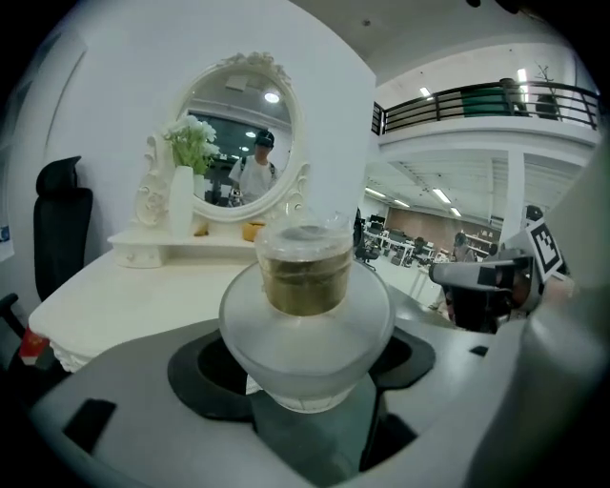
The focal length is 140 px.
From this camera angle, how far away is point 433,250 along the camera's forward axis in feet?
14.844

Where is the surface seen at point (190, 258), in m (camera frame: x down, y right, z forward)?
(0.052, -0.394, 0.416)

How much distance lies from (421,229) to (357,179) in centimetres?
581.6

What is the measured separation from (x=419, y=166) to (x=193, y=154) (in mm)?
3983

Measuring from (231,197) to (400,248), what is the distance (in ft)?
17.895

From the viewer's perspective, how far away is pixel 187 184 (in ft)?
1.043

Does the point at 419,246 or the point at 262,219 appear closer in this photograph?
the point at 262,219

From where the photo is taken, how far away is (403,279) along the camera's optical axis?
2.982m

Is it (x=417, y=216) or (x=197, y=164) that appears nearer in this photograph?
(x=197, y=164)

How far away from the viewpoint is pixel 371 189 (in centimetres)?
393.3

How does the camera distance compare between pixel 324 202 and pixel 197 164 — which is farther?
pixel 324 202

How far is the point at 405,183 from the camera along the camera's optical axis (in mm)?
3457

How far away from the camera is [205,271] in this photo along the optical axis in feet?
1.253

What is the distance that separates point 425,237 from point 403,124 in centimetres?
441.4

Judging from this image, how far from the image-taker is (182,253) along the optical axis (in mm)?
406

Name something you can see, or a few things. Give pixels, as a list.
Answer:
- small frosted round bottle (306, 318)

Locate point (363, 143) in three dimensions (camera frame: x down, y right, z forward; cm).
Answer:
(-57.0, 33.2, 68.6)

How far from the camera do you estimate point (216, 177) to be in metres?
0.497
